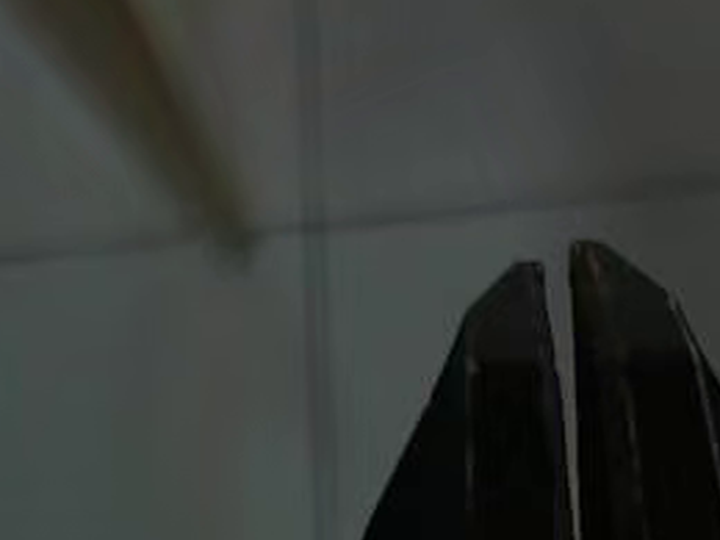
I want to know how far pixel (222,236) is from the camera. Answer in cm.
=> 77.2 cm.
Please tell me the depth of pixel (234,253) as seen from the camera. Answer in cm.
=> 77.2 cm, roughly.
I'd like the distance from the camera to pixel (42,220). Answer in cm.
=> Estimated at 82.9 cm.
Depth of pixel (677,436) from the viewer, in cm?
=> Around 8.0 cm.
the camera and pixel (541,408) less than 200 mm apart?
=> yes
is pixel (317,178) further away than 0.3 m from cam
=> yes
